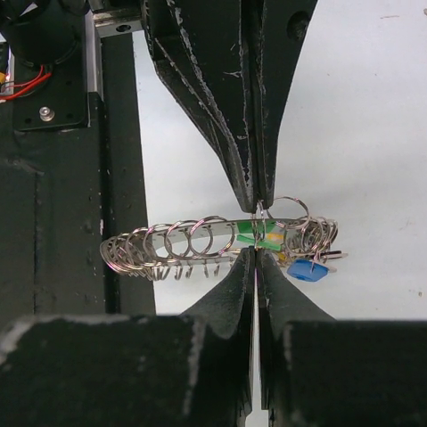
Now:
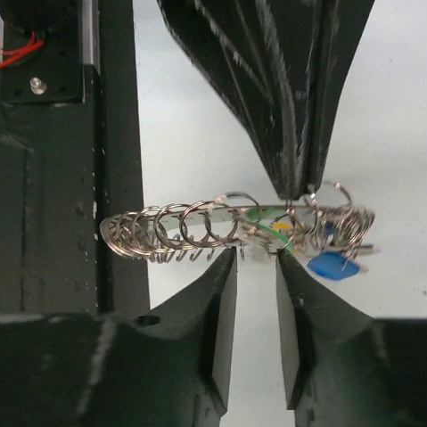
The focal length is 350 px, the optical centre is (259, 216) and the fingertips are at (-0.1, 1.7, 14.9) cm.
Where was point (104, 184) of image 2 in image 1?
[110, 203]
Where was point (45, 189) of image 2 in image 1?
[55, 209]
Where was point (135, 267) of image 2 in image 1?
[141, 281]
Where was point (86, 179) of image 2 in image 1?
[92, 199]
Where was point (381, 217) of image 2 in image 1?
[371, 224]
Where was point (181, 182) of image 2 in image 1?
[182, 197]
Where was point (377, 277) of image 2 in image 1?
[372, 280]
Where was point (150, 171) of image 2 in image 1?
[152, 189]
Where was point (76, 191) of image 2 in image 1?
[83, 210]
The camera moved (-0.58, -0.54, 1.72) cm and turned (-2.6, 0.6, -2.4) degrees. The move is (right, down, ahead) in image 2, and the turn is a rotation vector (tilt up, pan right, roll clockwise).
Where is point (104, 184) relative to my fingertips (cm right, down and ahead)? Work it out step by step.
Same point in image 1: (110, 203)
Lens distortion: small
With the camera's turn undone = (110, 203) rotated by (2.6, -0.6, 2.4) degrees = (106, 181)
Parallax in y = 181 - 184 = -3 px, too small to triangulate
Depth by eye ≈ 32.8 cm
Right of the camera = (x - centre x) · depth / focal length = (104 - 259) · 32.8 / 350 = -14.5 cm
Down from the camera = (y - centre y) · depth / focal length = (184 - 216) · 32.8 / 350 = -3.0 cm
Offset = (right, down, depth) - fingertips = (-14.5, -3.0, 32.8) - (-0.1, 1.7, 14.9) = (-14.4, -4.7, 17.9) cm
If I closed now, would that point be between the fingertips? no
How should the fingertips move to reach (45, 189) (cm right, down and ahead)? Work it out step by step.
Same point in image 1: (55, 209)
Lens distortion: small
With the camera's turn undone = (55, 209) rotated by (2.6, -0.6, 2.4) degrees = (50, 184)
Parallax in x = 50 - 45 = 5 px, too small to triangulate
Depth by eye ≈ 31.2 cm
Right of the camera ≈ -19.3 cm
Down from the camera ≈ -2.5 cm
Offset = (right, down, depth) - fingertips = (-19.3, -2.5, 31.2) - (-0.1, 1.7, 14.9) = (-19.2, -4.2, 16.3) cm
If I closed now, would that point be between the fingertips? no
